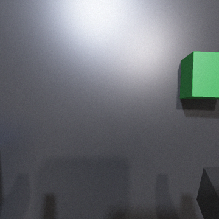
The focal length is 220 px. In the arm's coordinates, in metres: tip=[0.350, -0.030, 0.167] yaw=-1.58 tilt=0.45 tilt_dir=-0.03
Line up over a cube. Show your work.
Cube: at (208, 75)
Going straight down, the gripper lands at: (107, 151)
Gap right in the image ≈ 0.067 m
Gap up in the image ≈ 0.056 m
Image right, in the arm's axes = (cos(yaw), sin(yaw)) = (cos(-1.58), sin(-1.58)) = (-0.009, -1.000)
Image up, in the arm's axes = (-sin(yaw), cos(yaw)) = (1.000, -0.009)
Move = gap right · image right + gap up · image up = 0.067 · (-0.009, -1.000) + 0.056 · (1.000, -0.009) = (0.055, -0.068) m
Goal = tip + move = (0.350, -0.030) + (0.055, -0.068) = (0.405, -0.098) m
Distance to move = √(0.055² + (-0.068)²) = 0.087 m
Lined up before moving (within 0.02 m)? 0.087 ≥ 0.02, so no
